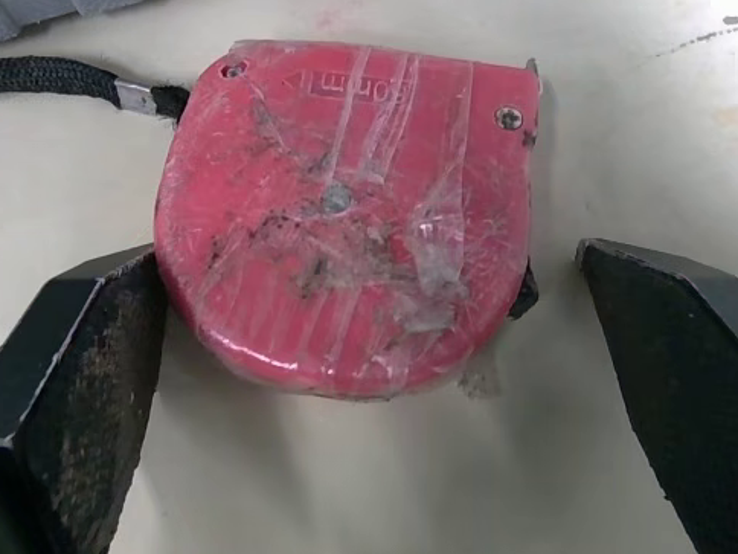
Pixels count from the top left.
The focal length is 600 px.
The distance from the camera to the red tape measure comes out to 3.4 inches.
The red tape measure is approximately 2.2 inches in width.
